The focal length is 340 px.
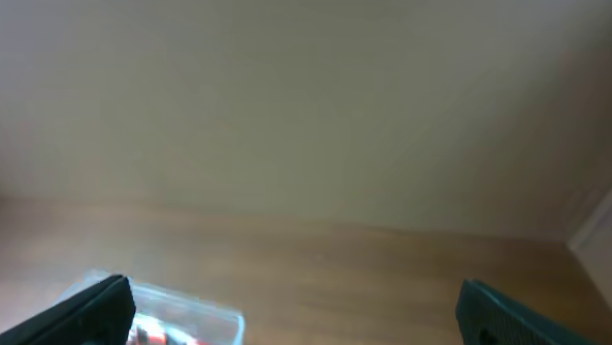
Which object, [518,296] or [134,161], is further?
[134,161]

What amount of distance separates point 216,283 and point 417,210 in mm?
484

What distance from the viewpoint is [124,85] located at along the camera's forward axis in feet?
2.22

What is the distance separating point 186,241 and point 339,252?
14.51 inches

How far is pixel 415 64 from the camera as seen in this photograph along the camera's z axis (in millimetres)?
593

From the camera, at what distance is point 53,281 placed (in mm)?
702

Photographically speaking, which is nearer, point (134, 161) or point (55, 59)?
point (55, 59)

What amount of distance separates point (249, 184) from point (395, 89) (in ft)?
1.30

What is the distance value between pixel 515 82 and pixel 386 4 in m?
0.27

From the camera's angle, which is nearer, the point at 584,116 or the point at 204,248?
the point at 584,116

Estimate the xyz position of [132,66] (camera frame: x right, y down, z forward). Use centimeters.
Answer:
(-34.4, -21.0, 64.8)

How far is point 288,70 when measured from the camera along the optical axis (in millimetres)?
622

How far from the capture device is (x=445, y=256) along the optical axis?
78.1 centimetres

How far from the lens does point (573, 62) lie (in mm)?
567

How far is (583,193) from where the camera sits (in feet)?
2.36

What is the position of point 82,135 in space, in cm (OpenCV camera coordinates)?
(-52.9, -8.7, 76.7)

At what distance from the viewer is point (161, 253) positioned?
2.534ft
